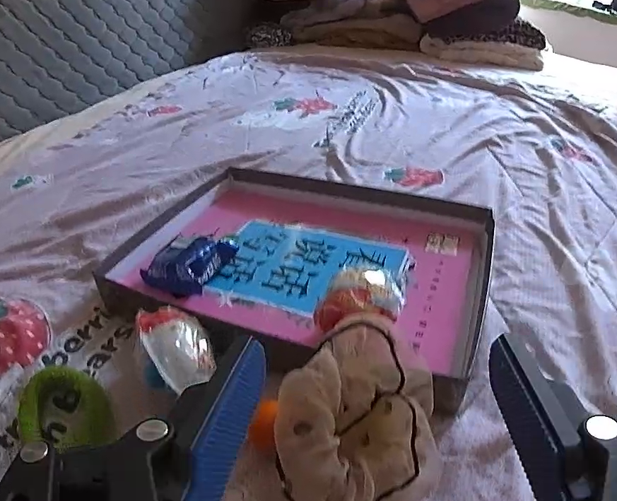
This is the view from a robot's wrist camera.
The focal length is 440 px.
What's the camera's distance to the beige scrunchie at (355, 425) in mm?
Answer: 207 millimetres
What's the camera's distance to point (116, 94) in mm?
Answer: 966 millimetres
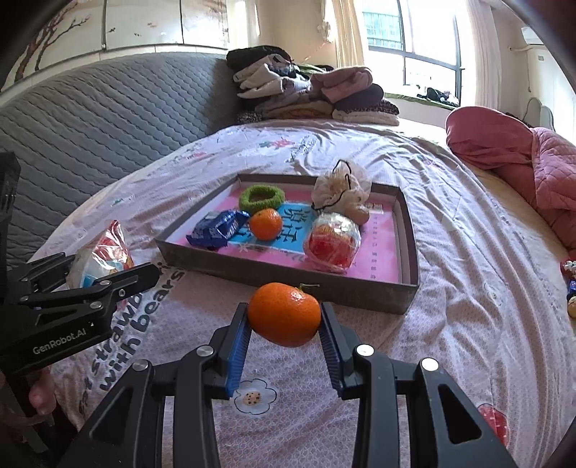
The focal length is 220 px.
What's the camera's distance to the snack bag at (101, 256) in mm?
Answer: 111 millimetres
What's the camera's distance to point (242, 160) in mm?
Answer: 542 millimetres
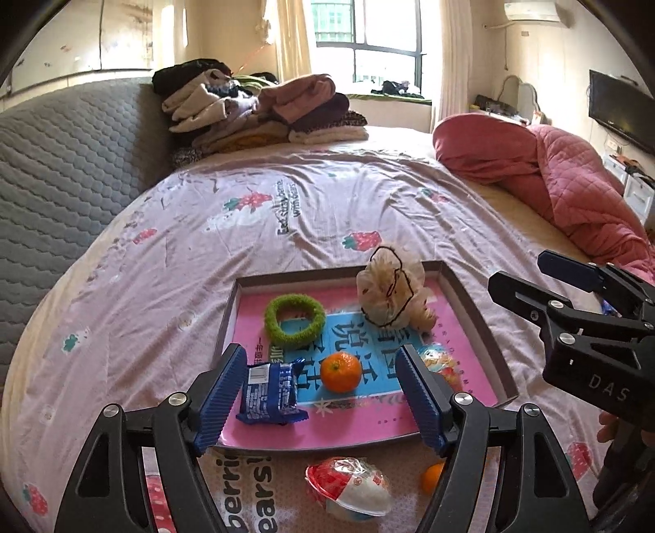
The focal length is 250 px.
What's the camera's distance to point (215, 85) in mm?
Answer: 905 millimetres
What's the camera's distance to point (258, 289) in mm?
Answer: 344 millimetres
